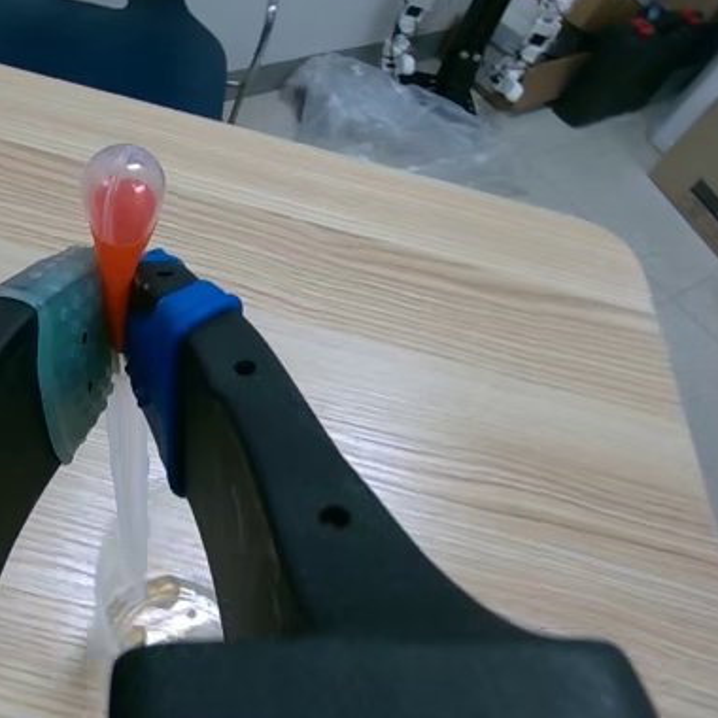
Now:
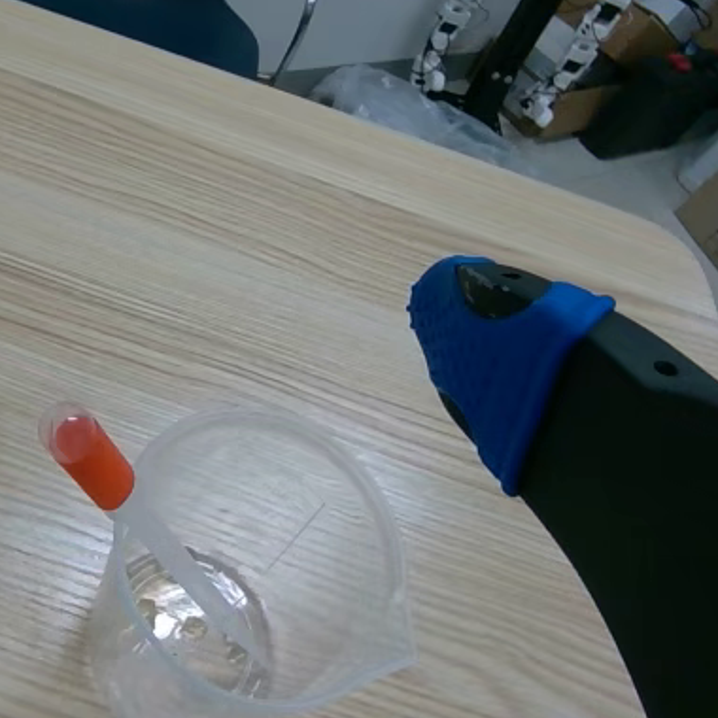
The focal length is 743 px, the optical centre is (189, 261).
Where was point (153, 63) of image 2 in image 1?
[118, 111]
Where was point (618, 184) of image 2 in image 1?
[593, 150]
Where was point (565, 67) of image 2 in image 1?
[532, 40]
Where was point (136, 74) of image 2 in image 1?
[102, 125]
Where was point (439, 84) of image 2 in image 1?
[409, 67]
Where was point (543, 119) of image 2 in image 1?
[513, 94]
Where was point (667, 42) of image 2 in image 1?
[630, 8]
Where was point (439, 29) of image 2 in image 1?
[405, 13]
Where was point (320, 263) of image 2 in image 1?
[283, 296]
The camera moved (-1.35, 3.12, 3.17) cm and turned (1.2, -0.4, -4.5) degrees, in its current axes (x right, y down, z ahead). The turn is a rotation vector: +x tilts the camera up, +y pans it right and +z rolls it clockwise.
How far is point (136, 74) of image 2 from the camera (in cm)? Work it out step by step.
Same point in image 1: (102, 125)
Lens distortion: small
Corrected for the turn = (102, 125) rotated by (-1.2, 0.4, 4.5) degrees = (118, 135)
Disparity in y = 135 − 74 = 61 px
Pixels from centre = 135 − 261 = -126 px
Depth = (focal length × move down − pixels from centre × move ahead) ÷ disparity = (743 × 3.12 − (-126) × 3.17) ÷ 61 = (2318.16 − (-399.42)) ÷ 61 = 2717.58 ÷ 61 = 44.6 cm
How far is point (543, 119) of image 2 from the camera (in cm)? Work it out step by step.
Same point in image 1: (513, 94)
Lens distortion: small
Corrected for the turn = (513, 94) rotated by (-1.2, 0.4, 4.5) degrees = (529, 136)
Disparity in y = 136 − 119 = 17 px
Pixels from centre = 136 − 261 = -125 px
Depth = (focal length × move down − pixels from centre × move ahead) ÷ disparity = (743 × 3.12 − (-125) × 3.17) ÷ 17 = (2318.16 − (-396.25)) ÷ 17 = 2714.41 ÷ 17 = 159.7 cm
